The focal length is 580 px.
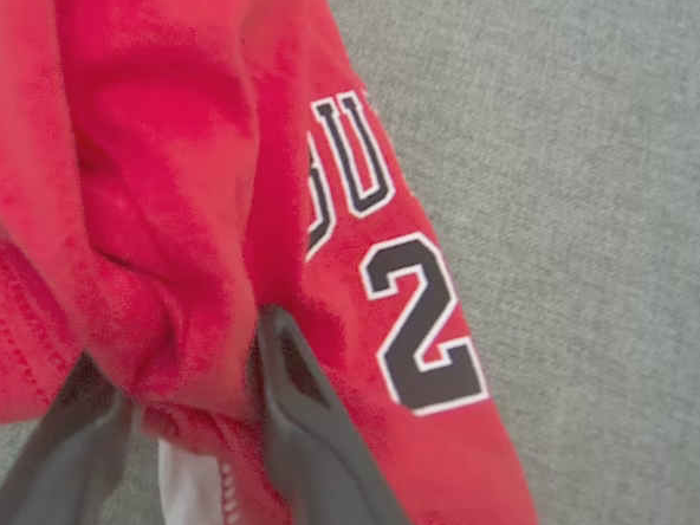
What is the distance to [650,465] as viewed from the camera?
11.4 centimetres

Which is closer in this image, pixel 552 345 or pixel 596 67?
pixel 552 345

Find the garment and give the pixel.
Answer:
(123, 72)

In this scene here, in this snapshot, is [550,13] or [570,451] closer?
[570,451]

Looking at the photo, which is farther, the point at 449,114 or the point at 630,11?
the point at 630,11

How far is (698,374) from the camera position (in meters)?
0.121

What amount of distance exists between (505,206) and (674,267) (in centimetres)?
3.4

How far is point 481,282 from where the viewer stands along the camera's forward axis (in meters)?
0.118

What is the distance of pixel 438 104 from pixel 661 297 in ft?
0.185

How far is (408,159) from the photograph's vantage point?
0.124 meters

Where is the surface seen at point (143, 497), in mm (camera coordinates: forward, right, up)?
(96, -35, -41)

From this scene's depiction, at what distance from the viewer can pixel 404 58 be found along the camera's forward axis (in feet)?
0.433

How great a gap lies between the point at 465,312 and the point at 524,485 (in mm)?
31

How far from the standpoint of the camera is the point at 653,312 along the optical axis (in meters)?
0.123

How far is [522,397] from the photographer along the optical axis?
112mm

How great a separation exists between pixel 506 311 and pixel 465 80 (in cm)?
5.1

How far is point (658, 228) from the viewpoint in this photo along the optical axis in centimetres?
13.0

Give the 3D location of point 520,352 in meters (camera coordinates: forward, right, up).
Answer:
(0.115, 0.030, -0.016)
